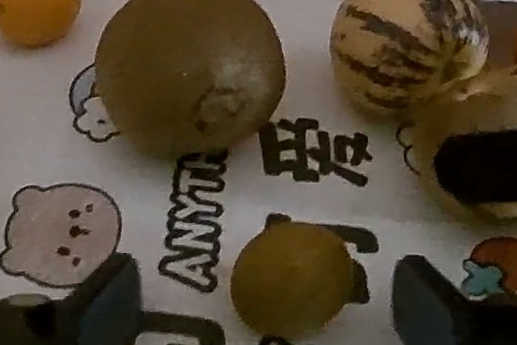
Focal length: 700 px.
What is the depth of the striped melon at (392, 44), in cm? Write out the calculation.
Actual size ≈ 5.2 cm
Edges: (335, 77), (471, 1)
Size in the image = √((471 - 335)² + (77 - 1)²) = 156 px
Depth = focal length × actual size / size in the image = 700 × 5.2 / 156 = 23.3 cm
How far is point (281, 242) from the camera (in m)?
0.16
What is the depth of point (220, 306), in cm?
17.0
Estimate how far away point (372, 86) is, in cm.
22.1
